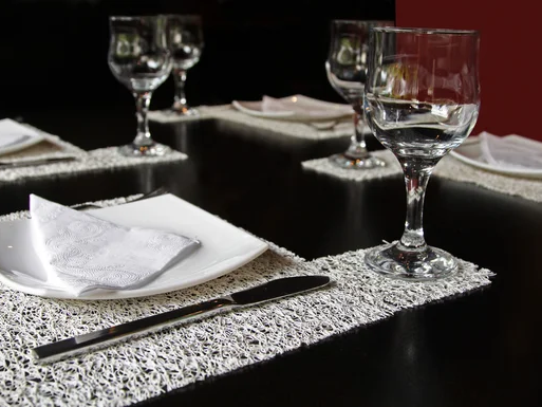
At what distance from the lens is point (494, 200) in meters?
0.94

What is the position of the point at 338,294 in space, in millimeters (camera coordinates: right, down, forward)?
(59, 80, 619)

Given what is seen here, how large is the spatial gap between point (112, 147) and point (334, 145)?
40 centimetres

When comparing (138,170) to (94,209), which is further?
(138,170)

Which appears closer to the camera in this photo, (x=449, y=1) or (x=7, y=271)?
(x=7, y=271)

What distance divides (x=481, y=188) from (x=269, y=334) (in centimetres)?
56

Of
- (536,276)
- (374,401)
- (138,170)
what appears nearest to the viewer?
(374,401)

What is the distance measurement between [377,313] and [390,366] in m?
0.08

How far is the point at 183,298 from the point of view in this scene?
598 millimetres

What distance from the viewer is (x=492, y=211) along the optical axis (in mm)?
892

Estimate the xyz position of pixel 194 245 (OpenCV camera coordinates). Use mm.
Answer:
(-72, 40, 671)

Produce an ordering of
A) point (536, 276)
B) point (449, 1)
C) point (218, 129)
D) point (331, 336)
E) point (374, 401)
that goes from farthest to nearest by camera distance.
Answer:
point (449, 1)
point (218, 129)
point (536, 276)
point (331, 336)
point (374, 401)

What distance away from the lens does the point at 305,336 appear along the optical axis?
54 cm

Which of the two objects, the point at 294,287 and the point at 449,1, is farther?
the point at 449,1

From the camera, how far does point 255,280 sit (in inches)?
25.3

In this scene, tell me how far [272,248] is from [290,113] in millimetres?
747

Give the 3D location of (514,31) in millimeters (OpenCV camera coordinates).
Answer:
(625, -443, 1810)

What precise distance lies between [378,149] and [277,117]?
0.29 metres

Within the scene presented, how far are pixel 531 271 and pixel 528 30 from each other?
125 cm

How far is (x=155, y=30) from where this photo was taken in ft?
3.79

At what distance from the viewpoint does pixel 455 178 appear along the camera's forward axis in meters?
1.04

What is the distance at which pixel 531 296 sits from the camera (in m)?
0.64

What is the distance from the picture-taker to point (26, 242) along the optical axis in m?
0.67
